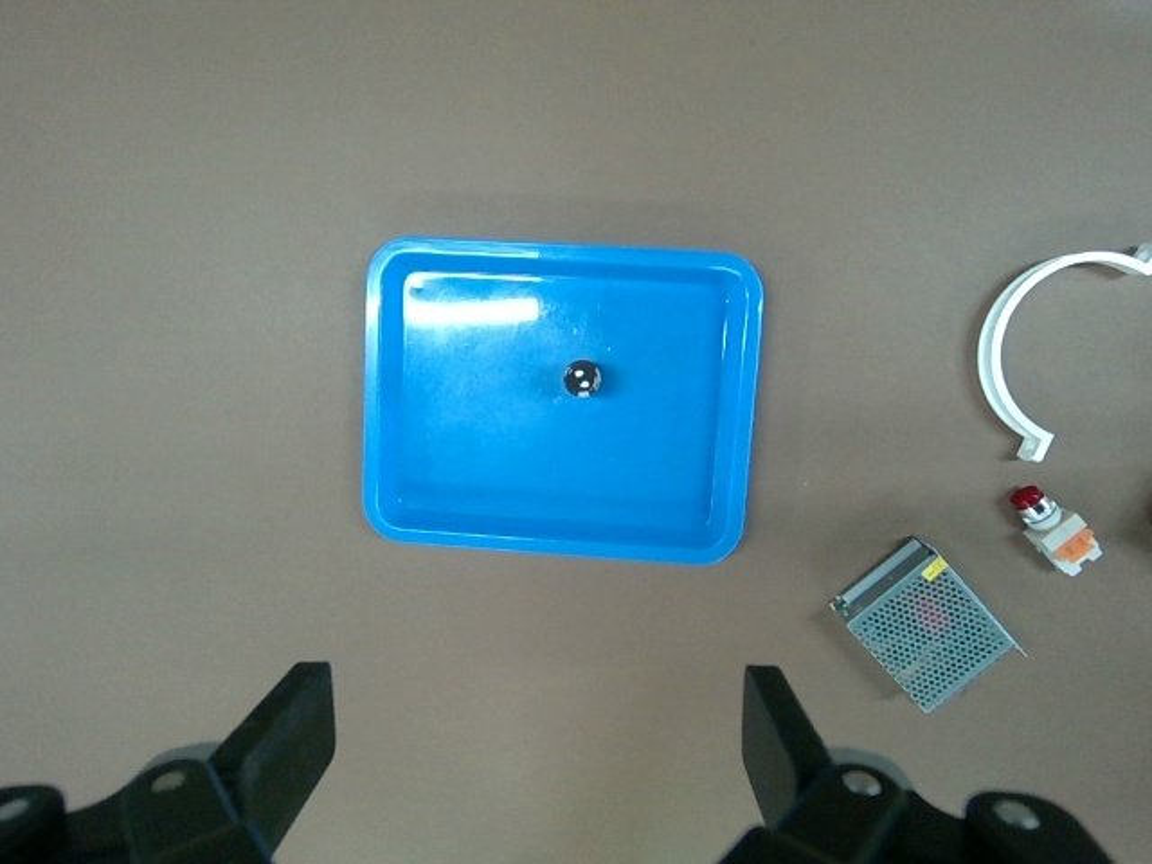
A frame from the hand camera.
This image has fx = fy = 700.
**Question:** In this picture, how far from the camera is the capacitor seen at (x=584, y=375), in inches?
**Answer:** About 22.6 inches.

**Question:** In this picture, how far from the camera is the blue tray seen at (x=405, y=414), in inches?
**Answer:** About 24.9 inches.

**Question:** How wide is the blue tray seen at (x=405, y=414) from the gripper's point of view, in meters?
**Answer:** 0.334 meters, roughly.

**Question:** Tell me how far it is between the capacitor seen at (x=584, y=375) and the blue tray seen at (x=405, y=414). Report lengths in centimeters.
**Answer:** Around 17.4 centimeters.

